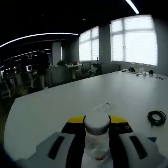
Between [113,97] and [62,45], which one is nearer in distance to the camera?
[113,97]

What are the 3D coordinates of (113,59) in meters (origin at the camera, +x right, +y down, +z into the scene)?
(1.101, -0.947, 2.572)

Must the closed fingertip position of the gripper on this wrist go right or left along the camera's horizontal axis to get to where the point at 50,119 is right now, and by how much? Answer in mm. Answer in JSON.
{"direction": "left", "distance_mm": 198}

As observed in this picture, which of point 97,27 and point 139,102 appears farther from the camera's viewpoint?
point 97,27

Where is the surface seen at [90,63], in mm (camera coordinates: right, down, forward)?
(241, -870, 2999)

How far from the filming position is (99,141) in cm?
19.9

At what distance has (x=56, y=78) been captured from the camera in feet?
4.561

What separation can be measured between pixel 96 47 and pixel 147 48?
2.278 m

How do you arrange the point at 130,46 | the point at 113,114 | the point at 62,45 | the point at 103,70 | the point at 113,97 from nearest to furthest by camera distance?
the point at 113,114, the point at 113,97, the point at 103,70, the point at 130,46, the point at 62,45

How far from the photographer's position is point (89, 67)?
3.020 m

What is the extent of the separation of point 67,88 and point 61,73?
816 millimetres

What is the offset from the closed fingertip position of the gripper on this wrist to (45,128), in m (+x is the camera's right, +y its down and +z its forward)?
(-0.207, 0.153, 0.137)

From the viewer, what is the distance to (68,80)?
58.36 inches

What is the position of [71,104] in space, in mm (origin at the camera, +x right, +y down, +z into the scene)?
(-82, 127, 455)

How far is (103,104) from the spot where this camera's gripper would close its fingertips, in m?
0.312

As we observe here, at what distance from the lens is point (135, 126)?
216 mm

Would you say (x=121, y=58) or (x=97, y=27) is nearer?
(x=121, y=58)

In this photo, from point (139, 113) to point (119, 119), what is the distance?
1.028ft

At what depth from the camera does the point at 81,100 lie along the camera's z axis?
48.6 centimetres

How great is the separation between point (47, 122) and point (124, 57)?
267.1 cm

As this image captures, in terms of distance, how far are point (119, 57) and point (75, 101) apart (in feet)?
8.208

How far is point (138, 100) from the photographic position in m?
0.377

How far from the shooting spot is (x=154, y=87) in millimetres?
502

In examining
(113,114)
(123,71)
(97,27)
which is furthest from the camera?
(97,27)

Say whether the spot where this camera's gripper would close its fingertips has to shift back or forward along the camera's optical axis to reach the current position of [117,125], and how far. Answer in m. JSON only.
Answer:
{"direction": "back", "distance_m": 0.050}

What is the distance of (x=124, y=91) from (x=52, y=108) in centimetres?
55.5

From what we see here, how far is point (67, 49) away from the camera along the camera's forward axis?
5594mm
